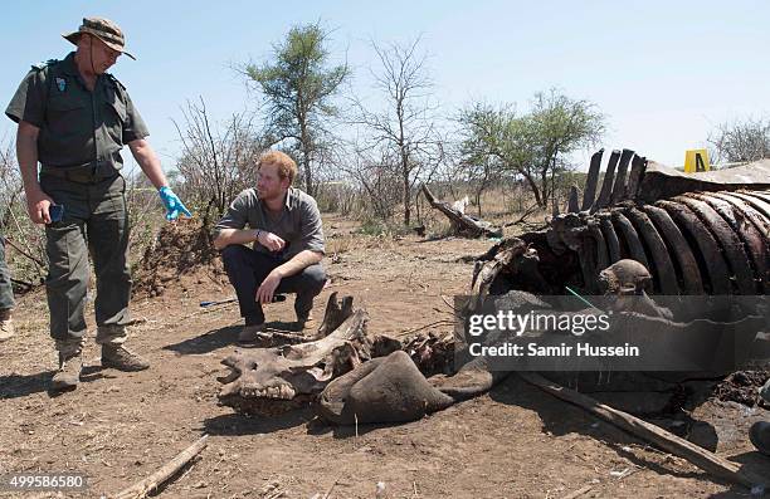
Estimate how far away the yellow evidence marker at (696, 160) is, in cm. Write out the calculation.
Edges: (683, 161), (709, 161)
Actual size parallel to the image plane ≈ 29.9 cm
Apparent size = 709 - 683 = 26 px
Focal length ≈ 670 px
Depth = focal length × actual size / apparent size = 670 × 29.9 / 26 = 770.5 cm
